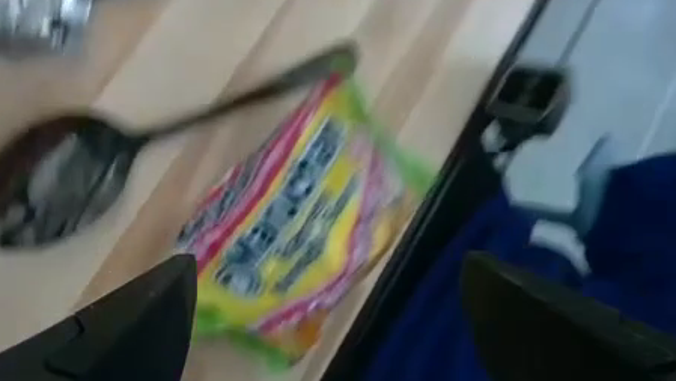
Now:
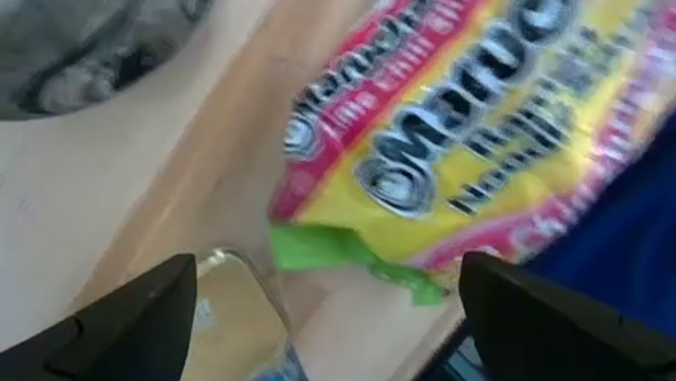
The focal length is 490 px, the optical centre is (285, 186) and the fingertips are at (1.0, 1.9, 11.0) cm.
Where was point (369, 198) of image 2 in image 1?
[226, 288]
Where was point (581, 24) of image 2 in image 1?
[324, 188]
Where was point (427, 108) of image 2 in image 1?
[252, 235]
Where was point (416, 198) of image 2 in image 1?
[252, 286]
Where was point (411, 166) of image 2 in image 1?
[247, 267]
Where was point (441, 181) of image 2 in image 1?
[266, 275]
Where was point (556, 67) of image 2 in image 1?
[311, 211]
